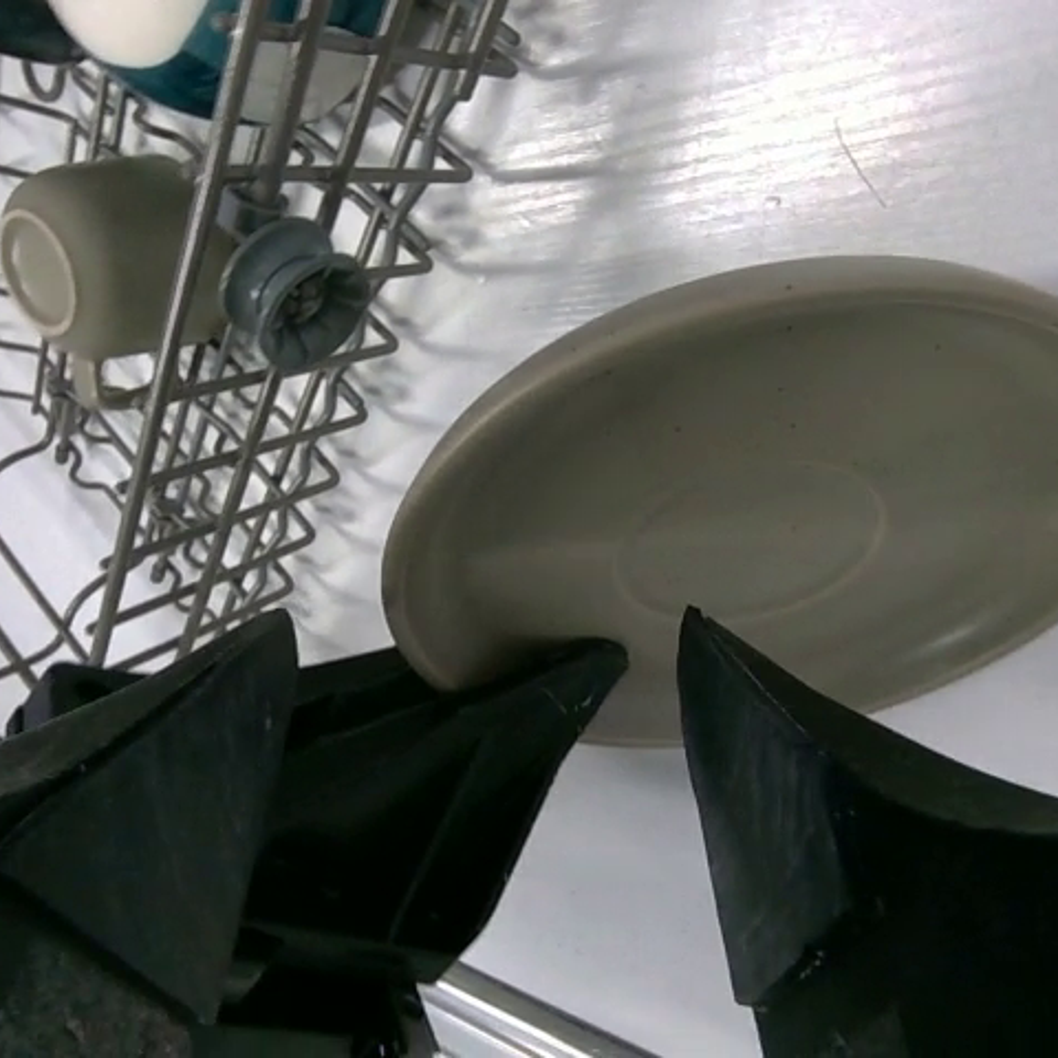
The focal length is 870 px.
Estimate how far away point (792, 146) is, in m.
0.191
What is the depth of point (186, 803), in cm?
10.1
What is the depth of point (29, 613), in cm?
52.8
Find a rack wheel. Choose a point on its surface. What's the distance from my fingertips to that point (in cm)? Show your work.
Where the fingertips would meet: at (482, 633), depth ~ 14.9 cm
Rack wheel: at (294, 294), depth ~ 18.2 cm
Ahead = object depth - fingertip depth = 18.2 - 14.9 = 3.3 cm
Right of the fingertips ~ -4.1 cm
Down from the fingertips ~ -6.7 cm
Straight-line distance = sqrt(ahead**2 + right**2 + down**2) = sqrt(3.3**2 + (-4.1)**2 + (-6.7)**2) = 8.5 cm
